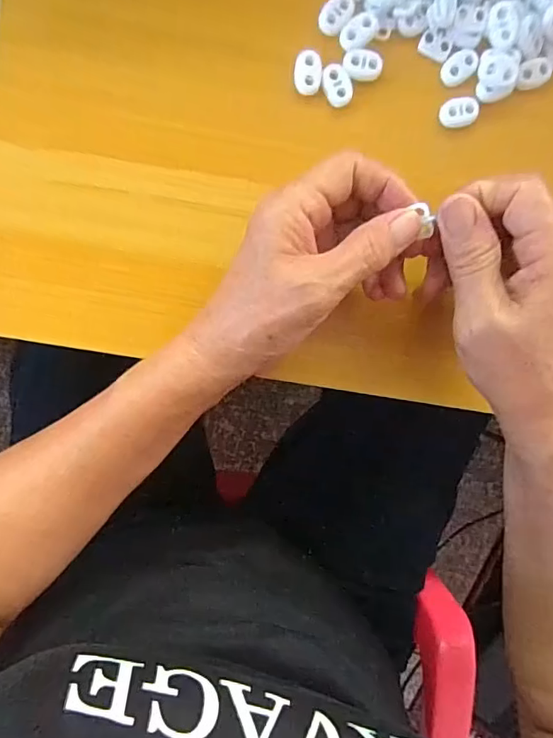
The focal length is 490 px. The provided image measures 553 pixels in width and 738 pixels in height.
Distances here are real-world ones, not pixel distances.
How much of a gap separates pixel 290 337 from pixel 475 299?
3.51 inches

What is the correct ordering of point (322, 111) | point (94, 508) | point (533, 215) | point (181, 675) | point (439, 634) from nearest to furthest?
1. point (181, 675)
2. point (533, 215)
3. point (94, 508)
4. point (322, 111)
5. point (439, 634)

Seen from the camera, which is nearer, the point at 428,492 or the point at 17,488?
the point at 17,488

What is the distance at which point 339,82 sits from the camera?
0.991 feet

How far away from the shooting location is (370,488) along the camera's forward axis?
0.461 metres

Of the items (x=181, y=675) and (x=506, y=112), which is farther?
(x=506, y=112)

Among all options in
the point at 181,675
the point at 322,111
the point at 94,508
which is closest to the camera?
the point at 181,675

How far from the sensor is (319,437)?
47.2 centimetres

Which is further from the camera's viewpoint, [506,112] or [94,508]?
[506,112]

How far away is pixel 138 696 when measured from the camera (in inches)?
6.76

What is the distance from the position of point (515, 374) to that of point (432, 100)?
17.7 centimetres

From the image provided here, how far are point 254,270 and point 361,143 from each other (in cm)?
12.5

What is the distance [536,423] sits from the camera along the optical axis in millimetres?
251

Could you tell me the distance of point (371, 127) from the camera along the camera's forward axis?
311 mm

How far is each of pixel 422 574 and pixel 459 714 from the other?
111 mm

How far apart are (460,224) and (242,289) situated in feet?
0.357

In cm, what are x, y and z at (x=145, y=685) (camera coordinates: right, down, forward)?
(-5.1, 12.2, 17.7)

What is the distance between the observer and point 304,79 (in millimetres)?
301

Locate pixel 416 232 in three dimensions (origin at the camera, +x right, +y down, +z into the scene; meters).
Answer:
(0.069, -0.067, 0.258)

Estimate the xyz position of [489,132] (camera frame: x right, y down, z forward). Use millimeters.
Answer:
(127, -141, 321)

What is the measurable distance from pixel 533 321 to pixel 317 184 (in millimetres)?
119

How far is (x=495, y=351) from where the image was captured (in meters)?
0.242

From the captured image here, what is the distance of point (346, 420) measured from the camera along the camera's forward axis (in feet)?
1.541
